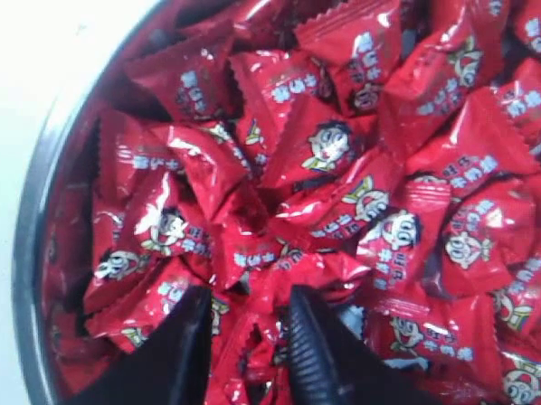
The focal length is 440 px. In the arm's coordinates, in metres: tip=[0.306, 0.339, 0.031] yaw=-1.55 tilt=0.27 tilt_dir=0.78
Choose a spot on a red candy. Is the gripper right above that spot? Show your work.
Red candy: pixel (488, 237)
Going straight down, the gripper lands at: (261, 292)
Error right in the image ≈ 0.066 m
Error up in the image ≈ 0.019 m
Image right, in the arm's axes = (cos(yaw), sin(yaw)) = (cos(-1.55), sin(-1.55)) = (0.021, -1.000)
Image up, in the arm's axes = (-sin(yaw), cos(yaw)) = (1.000, 0.021)
Move = error right * image right + error up * image up = 0.066 * (0.021, -1.000) + 0.019 * (1.000, 0.021) = (0.020, -0.066) m
Target = tip + move = (0.306, 0.339) + (0.020, -0.066) = (0.326, 0.273) m
Length of the move = sqrt(0.020^2 + (-0.066)^2) = 0.069 m
Lined up (within 0.02 m)? 0.069 >= 0.02, so no
